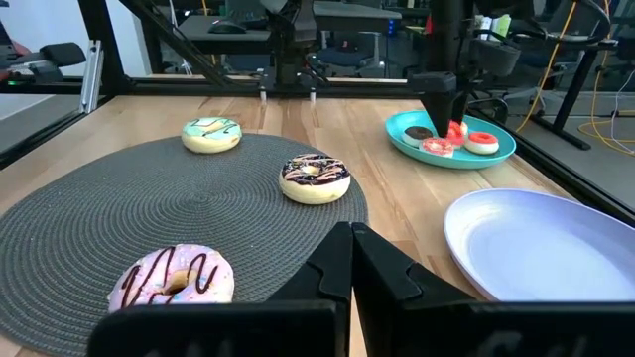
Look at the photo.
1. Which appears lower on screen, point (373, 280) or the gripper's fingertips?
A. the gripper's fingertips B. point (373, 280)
B
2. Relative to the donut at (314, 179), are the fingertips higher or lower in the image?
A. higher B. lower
B
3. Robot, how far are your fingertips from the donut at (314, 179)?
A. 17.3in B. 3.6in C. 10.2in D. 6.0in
C
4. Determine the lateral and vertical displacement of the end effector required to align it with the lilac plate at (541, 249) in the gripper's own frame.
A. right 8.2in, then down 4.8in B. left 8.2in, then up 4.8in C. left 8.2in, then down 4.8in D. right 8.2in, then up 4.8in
A
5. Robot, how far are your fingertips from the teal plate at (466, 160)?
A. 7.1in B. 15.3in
B
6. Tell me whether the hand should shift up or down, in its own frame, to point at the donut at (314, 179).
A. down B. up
A
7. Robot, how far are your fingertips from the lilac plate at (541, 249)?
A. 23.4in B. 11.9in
B
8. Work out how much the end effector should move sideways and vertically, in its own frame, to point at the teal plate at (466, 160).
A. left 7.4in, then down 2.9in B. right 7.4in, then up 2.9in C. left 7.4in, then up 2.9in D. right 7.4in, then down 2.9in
D
